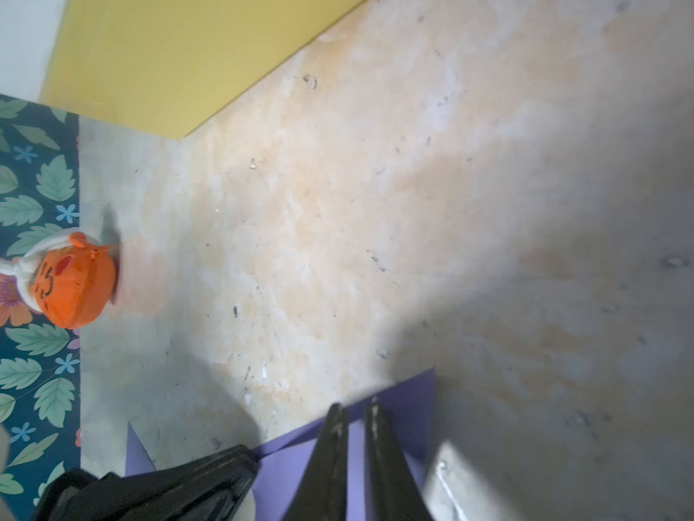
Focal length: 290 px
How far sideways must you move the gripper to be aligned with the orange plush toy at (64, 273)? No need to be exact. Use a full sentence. The arm's lateral step to align the jaws with the orange plush toy at (64, 273) is 29 cm left.
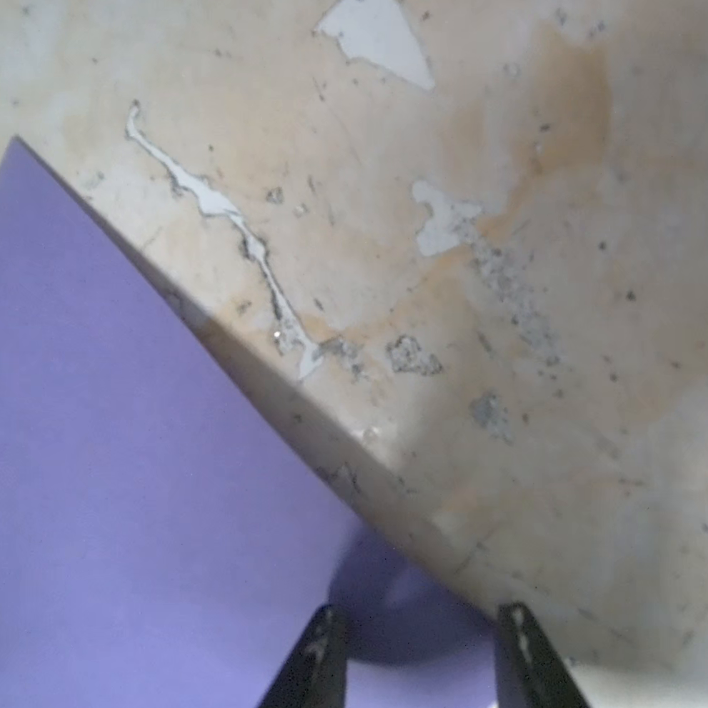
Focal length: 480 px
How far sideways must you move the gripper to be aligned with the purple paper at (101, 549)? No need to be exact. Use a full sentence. The arm's lateral step to align the jaws with the purple paper at (101, 549) is 7 cm left.
